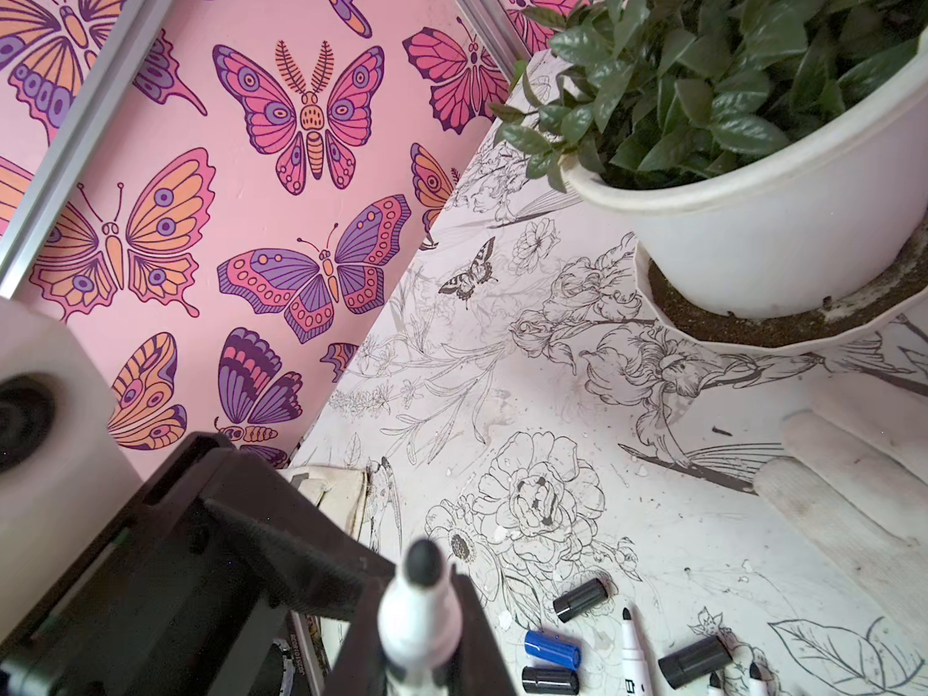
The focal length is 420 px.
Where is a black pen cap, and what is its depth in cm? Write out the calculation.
Location: (589, 593)
Edge pixels: (556, 613), (604, 585)
Size in pixels = √((604 − 556)² + (613 − 585)²) = 56 px
Actual size ≈ 3.6 cm
Depth = focal length × actual size / size in pixels = 420 × 3.6 / 56 = 27.0 cm
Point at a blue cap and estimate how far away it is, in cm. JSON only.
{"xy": [544, 647], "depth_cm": 27.7}
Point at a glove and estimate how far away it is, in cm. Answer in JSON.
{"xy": [899, 490], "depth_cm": 19.6}
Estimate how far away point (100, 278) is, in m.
0.512
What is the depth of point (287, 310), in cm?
63.1
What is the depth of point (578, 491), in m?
0.313
